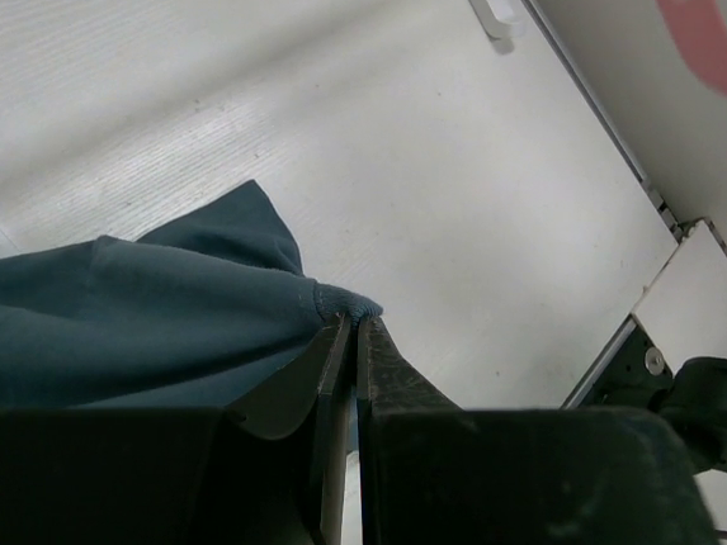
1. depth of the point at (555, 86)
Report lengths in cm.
54.6 centimetres
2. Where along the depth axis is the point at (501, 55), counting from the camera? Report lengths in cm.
51.9 centimetres
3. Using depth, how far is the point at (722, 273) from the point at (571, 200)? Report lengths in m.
0.252 metres
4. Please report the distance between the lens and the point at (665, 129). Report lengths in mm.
575 millimetres
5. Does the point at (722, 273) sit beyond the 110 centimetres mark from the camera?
Nope
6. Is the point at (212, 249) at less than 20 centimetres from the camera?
Nope
